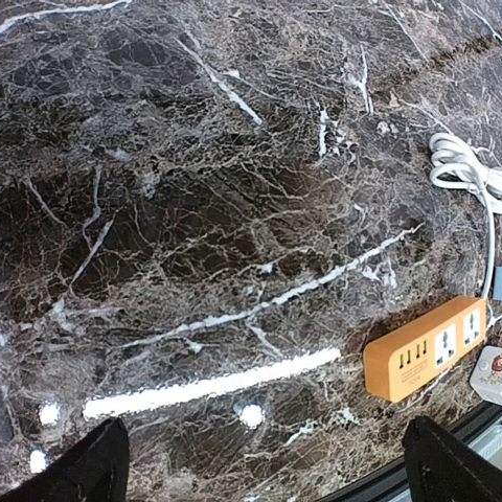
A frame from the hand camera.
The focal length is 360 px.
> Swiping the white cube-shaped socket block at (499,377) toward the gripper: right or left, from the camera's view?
left
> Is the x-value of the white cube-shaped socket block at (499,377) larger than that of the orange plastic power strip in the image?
yes
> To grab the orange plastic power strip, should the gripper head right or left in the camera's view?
right
